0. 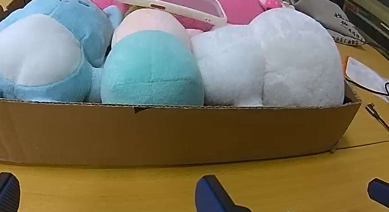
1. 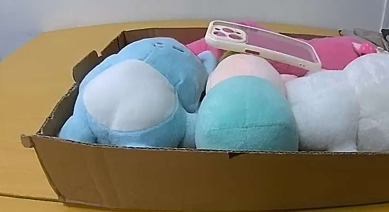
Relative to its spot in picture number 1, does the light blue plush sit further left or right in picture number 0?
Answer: left
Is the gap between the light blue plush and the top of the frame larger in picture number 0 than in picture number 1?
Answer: no
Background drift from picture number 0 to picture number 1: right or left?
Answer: right
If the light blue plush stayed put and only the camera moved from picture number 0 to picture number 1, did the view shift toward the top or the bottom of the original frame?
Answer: the top
